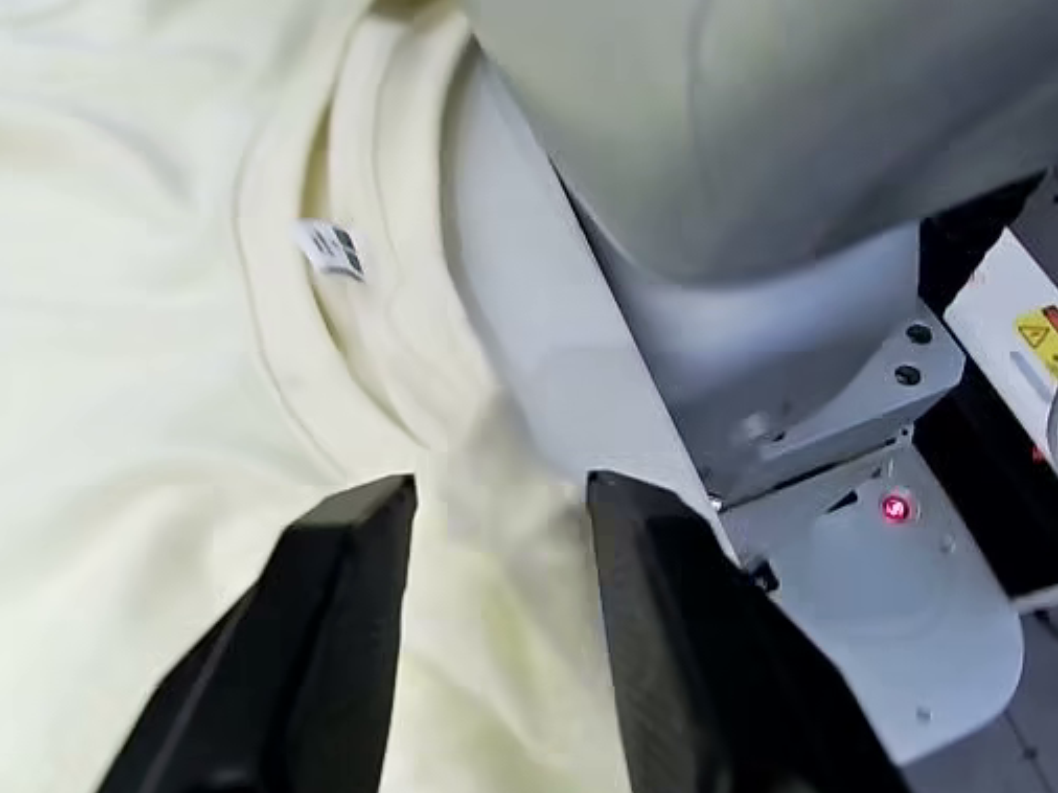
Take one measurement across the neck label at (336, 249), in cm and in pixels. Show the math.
Physical size ≈ 1.8 cm
Edge pixels: (296, 241), (360, 254)
Apparent size = √((360 - 296)² + (254 - 241)²) = 65 px
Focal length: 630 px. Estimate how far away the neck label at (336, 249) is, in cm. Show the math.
Depth = focal length × physical size / apparent size = 630 × 1.8 / 65 = 17.4 cm
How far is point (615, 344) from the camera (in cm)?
15.1
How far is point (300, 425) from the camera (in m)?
0.155
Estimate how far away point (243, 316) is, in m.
0.168
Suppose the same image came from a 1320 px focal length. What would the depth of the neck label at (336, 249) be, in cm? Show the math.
Depth = focal length × physical size / apparent size = 1320 × 1.8 / 65 = 36.6 cm
